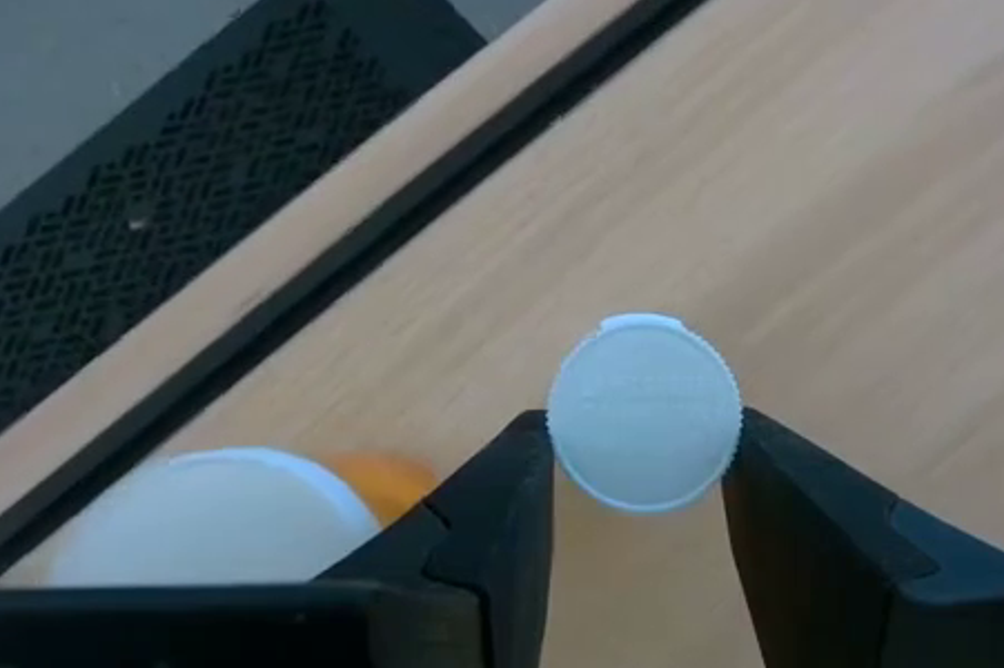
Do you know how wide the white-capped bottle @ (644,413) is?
1.0 inches.

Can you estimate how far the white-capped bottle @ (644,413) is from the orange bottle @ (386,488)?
2.4 inches.

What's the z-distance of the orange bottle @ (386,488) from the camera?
5.2 inches.

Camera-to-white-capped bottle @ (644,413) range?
3.7 inches.

